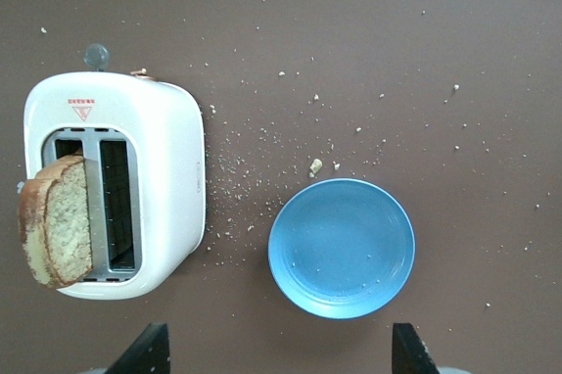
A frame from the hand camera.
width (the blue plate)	19.8 cm
